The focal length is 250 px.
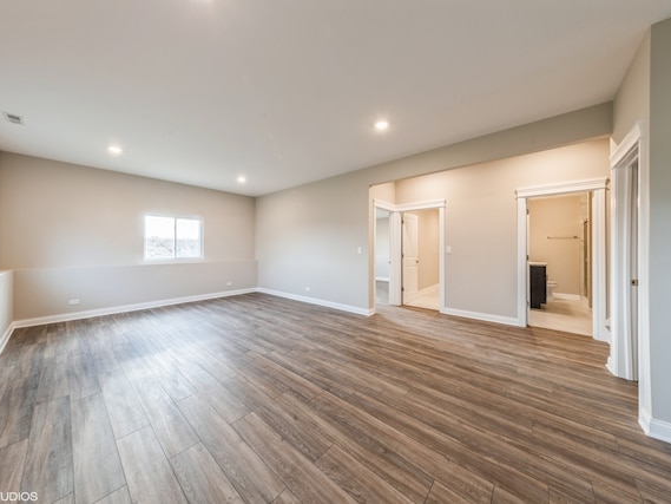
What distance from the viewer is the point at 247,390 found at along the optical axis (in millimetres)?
2216

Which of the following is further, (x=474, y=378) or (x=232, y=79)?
(x=474, y=378)

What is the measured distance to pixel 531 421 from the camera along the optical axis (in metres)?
1.95

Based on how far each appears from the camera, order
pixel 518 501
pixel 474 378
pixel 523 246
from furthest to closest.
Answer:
pixel 523 246
pixel 474 378
pixel 518 501

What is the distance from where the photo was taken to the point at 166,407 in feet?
6.33

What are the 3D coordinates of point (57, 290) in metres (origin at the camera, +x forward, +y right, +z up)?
(3.91, -4.69, -0.65)

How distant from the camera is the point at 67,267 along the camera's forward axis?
4.04 metres

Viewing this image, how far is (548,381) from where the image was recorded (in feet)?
8.27

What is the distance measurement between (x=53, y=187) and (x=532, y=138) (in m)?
7.12

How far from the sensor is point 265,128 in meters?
3.04

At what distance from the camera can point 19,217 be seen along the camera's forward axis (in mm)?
3665

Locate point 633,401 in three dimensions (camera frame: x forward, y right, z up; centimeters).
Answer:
(223, 244, -124)

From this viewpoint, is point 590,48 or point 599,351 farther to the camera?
point 599,351

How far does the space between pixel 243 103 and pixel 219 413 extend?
2.85 m

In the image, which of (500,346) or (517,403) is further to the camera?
(500,346)

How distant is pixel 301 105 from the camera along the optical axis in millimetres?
2588

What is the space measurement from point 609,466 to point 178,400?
2.96m

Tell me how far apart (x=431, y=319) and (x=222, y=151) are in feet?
14.4

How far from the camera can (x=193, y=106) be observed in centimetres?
254

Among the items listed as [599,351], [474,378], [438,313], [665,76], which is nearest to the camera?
[665,76]

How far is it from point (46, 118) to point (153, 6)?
2.54m

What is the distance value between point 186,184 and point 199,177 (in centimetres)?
81

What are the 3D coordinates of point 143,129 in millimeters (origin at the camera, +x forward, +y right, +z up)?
(2974, -2413, 1530)
